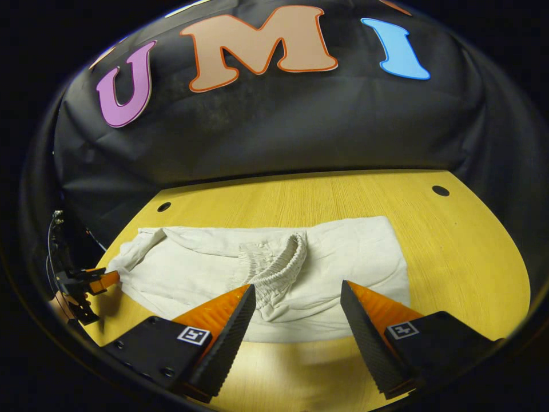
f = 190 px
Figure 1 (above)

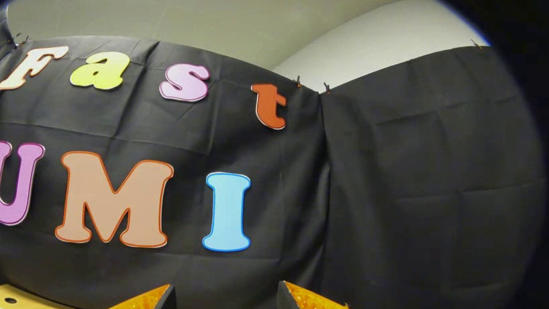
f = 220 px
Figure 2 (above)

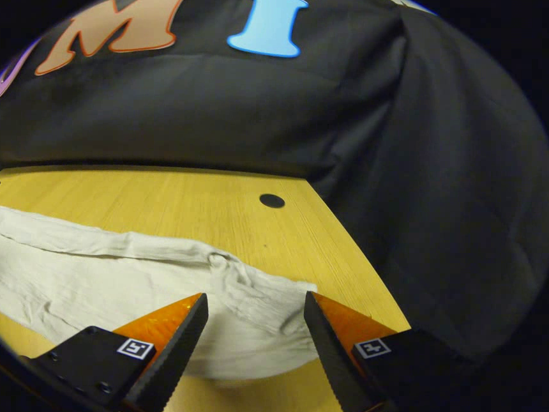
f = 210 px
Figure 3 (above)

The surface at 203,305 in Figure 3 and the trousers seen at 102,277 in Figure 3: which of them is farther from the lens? The trousers seen at 102,277 in Figure 3.
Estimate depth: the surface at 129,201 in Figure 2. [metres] 0.460m.
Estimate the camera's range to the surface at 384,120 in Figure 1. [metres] 0.389m.
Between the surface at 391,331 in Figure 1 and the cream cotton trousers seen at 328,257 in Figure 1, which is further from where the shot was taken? The cream cotton trousers seen at 328,257 in Figure 1.
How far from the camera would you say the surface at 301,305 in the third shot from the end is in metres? 0.191m.
